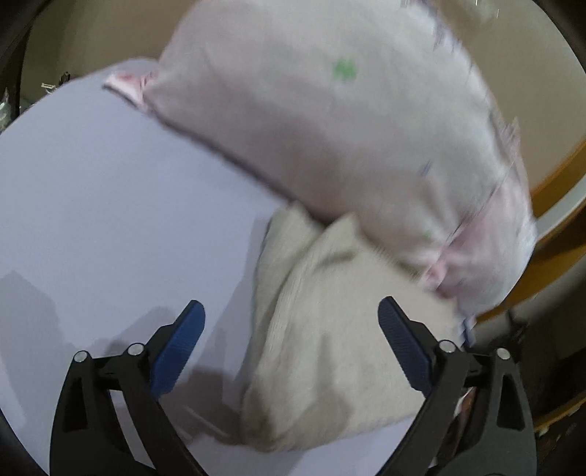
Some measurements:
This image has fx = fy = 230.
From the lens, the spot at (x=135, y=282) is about 11.8 cm away.
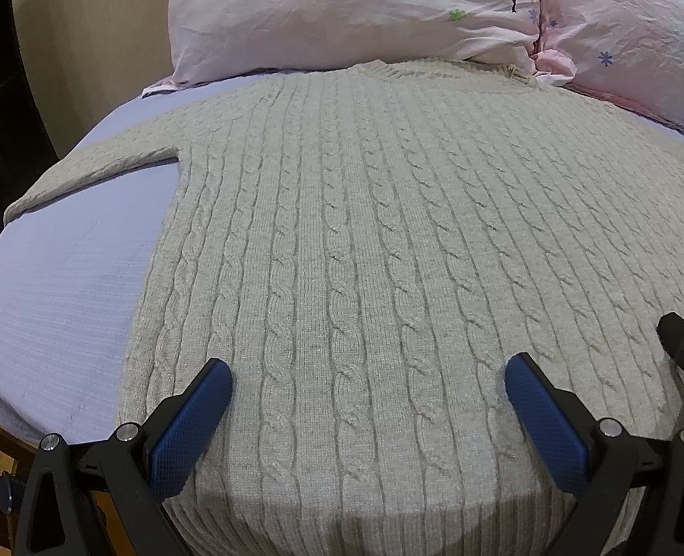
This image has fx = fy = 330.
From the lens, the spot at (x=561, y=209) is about 16.0 cm away.
